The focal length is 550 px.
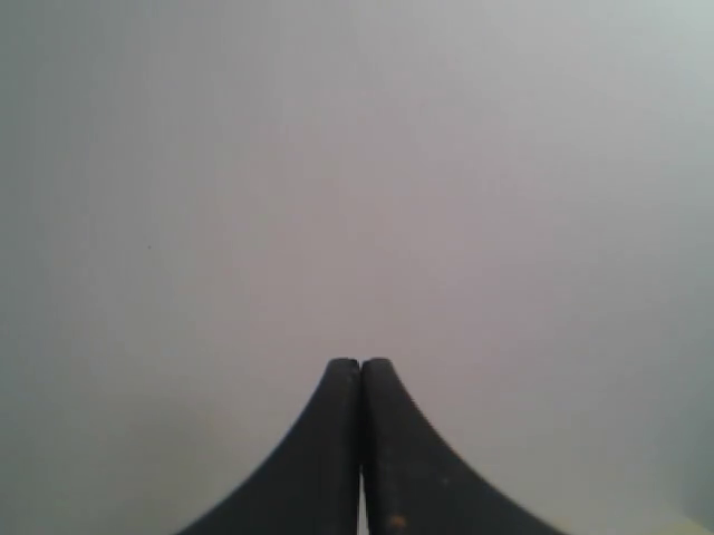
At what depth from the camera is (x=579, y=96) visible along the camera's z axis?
2.208 feet

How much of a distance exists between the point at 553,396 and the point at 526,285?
5.66 inches

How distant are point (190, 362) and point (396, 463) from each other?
25.06 inches

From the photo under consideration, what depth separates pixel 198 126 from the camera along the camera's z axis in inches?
25.73

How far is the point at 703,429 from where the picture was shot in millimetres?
712

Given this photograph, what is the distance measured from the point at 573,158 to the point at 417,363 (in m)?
0.319

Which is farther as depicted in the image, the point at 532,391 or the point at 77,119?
the point at 532,391

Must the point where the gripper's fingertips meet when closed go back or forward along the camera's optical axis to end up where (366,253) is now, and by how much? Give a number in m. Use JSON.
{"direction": "forward", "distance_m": 0.557}

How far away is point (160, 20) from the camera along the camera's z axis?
649mm

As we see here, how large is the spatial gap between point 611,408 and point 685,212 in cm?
26.4

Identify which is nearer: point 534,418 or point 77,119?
point 77,119

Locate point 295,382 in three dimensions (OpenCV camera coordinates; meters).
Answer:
(-0.074, 0.169, 0.677)

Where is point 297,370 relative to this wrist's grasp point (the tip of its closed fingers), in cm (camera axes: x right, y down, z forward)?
(-7.3, 12.0, 55.6)

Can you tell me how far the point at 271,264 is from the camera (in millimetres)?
670

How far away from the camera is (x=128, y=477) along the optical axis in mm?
663

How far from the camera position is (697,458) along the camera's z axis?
71.2 centimetres

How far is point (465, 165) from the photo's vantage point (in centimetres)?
67.4

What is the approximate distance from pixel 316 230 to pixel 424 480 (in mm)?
603

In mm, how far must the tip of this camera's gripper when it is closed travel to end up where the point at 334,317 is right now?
561

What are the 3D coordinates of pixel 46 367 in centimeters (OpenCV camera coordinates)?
(-36.7, 14.4, 65.9)

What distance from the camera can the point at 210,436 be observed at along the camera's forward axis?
670mm

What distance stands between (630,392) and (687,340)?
0.099 meters

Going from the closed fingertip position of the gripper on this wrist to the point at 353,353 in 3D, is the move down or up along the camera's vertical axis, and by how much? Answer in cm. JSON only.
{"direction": "down", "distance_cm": 10.0}

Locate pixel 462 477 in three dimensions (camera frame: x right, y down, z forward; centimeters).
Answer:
(1.4, 3.1, 7.3)
